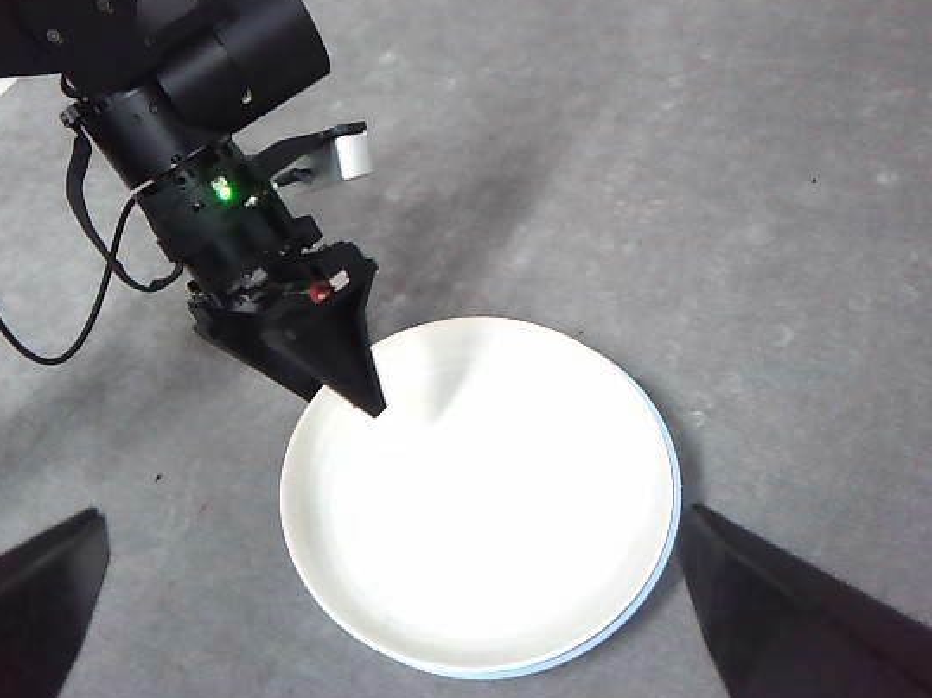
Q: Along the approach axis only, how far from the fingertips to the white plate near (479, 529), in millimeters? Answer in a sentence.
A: Depth-wise, along the approach, the white plate near (479, 529) lies in front of the fingers by 248 millimeters.
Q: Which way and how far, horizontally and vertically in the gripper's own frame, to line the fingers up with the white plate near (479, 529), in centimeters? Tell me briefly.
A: Go 4.6 centimeters right and 17.1 centimeters down.
